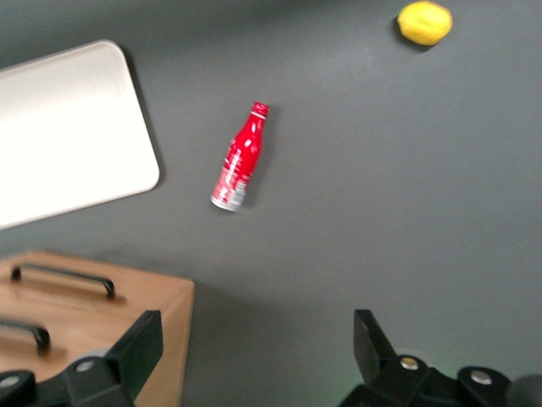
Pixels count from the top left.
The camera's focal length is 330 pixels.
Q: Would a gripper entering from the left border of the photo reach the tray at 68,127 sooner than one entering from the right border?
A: yes
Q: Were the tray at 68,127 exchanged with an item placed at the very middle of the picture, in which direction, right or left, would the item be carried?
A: left
